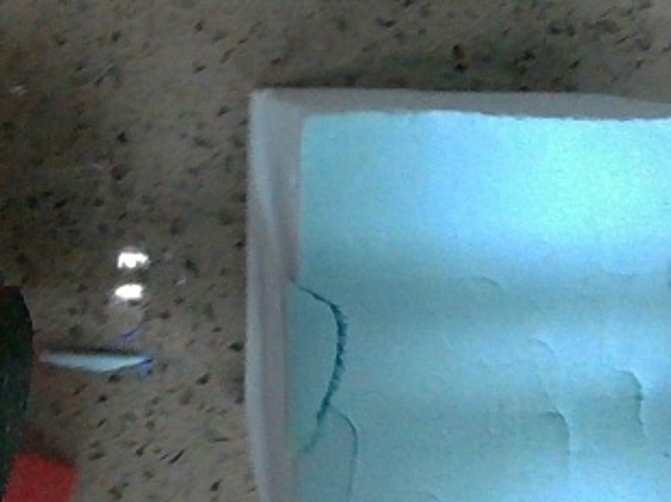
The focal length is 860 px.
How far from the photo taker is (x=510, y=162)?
0.089 metres

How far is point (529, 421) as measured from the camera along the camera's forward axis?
0.096m

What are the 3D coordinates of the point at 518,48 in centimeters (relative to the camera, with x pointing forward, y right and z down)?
(14.9, 3.2, -3.5)

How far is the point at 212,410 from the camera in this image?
0.157 meters

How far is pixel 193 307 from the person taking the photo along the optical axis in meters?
0.152

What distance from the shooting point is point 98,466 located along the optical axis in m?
0.157

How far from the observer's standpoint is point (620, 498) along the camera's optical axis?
0.327 feet

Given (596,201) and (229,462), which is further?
(229,462)

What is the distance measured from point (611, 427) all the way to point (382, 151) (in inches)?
1.58

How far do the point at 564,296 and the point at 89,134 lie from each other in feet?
0.281

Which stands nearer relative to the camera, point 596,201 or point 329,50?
point 596,201

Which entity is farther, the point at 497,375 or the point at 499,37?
the point at 499,37

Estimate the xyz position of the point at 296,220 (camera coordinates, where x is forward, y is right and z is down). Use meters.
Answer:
(0.090, -0.004, -0.003)

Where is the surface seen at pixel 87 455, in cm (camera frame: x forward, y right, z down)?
(15.6, -4.4, 3.6)

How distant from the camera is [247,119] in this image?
0.146 meters

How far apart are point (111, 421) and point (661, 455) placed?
9.5 cm

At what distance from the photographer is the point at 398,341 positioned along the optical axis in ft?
0.302

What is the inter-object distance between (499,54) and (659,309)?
0.221ft

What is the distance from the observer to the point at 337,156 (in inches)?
3.40

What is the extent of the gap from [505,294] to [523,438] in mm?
16

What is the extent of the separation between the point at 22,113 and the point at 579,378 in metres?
0.097
